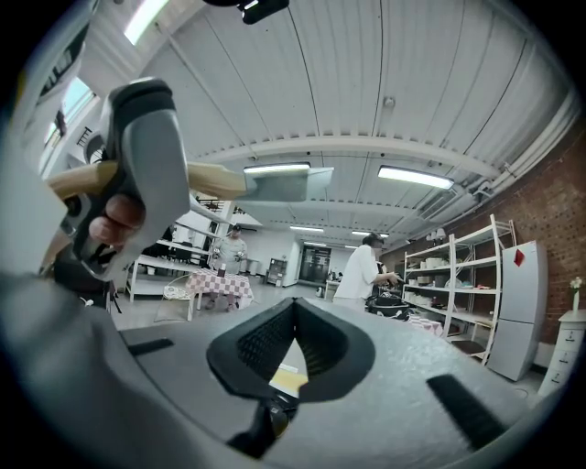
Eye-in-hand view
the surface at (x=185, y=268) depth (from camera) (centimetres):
206
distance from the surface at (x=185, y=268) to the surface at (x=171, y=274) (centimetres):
106
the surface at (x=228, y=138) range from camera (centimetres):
194
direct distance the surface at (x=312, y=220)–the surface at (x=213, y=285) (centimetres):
381
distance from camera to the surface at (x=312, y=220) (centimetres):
485
